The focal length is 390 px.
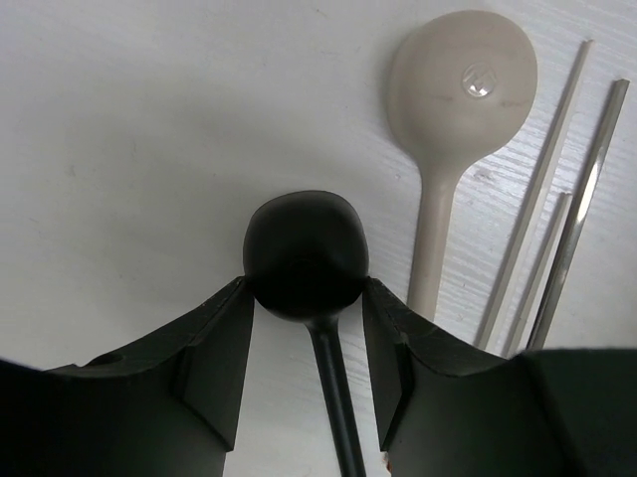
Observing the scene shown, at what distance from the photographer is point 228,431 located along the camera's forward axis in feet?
0.348

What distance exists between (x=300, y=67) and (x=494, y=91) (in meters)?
0.065

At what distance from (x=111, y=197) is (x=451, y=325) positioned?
0.141 meters

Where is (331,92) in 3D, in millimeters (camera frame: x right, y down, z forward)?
(4, -53, 137)

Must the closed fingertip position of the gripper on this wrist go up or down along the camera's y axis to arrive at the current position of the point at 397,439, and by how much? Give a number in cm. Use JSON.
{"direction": "down", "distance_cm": 2.6}

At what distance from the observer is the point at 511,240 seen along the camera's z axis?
0.145 m

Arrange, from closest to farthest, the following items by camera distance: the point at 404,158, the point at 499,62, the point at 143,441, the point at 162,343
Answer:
the point at 143,441, the point at 162,343, the point at 499,62, the point at 404,158

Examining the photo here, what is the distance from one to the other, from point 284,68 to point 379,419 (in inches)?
4.63

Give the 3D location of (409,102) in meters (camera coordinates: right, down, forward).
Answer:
(0.028, -0.044, 0.121)

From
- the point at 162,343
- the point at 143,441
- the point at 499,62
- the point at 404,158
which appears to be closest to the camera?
the point at 143,441

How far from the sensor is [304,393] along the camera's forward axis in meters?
0.163

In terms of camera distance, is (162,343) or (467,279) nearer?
(162,343)

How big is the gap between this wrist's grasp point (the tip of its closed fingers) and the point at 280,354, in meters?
0.033

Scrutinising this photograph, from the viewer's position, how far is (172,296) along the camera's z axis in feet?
0.514

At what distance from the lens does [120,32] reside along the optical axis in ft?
0.447

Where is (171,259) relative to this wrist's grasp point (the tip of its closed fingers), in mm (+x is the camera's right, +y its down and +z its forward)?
(-53, -10, 4)

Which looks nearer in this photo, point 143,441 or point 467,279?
point 143,441

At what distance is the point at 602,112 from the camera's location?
0.134m

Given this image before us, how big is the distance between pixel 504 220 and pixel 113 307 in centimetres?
15.8

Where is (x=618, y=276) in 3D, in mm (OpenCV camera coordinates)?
(112, 12, 146)

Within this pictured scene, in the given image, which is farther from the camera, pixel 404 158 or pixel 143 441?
pixel 404 158

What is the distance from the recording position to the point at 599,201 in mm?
140

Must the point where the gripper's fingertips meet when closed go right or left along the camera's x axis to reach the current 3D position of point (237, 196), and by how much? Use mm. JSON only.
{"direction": "left", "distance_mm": 26}

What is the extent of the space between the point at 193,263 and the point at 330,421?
0.276 ft

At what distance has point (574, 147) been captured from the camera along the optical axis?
0.137 metres

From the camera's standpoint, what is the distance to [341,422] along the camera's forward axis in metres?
0.154

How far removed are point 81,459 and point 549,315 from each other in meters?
0.157
